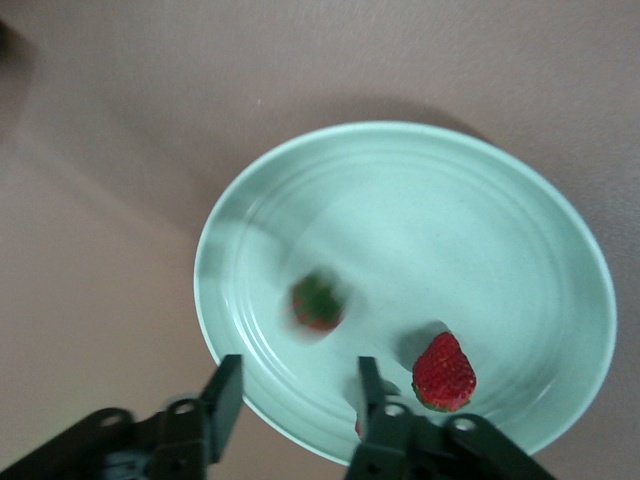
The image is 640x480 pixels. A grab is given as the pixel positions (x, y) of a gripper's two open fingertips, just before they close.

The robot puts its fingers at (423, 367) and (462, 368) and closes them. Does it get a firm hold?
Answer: No

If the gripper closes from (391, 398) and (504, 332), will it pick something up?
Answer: Yes

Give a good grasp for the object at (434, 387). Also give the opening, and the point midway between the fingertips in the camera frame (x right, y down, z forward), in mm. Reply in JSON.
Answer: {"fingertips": [[393, 364], [496, 371]], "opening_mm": 53, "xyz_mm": [64, 66, 207]}

